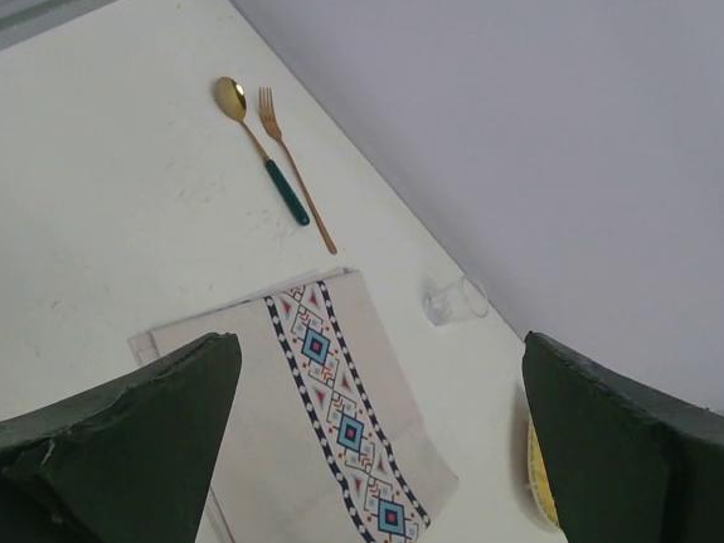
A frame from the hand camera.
- What's the z-distance of the point at (424, 392) from the camera in cm? Tell me briefly.
- I'd say 62.5 cm.
- Tell me the distance between the camera and the point at (139, 411). I need it in cm. Tell me briefly.
- I'd say 9.1 cm.
- Looking at this photo, what's the depth of the point at (87, 126) in cm? Tell me briefly.
- It's 42.9 cm away.
- how far away is the point at (571, 203) from the camera in this shot
I need it in cm. Tell me briefly.
- It's 70.2 cm away.
- What's the 3D distance the point at (87, 126) to the point at (424, 392) in cm? Tell me briefly.
- 46.4 cm
- Depth comparison between the point at (552, 275) and the point at (339, 520): which is farther? Tell me briefly.
- Looks like the point at (552, 275).
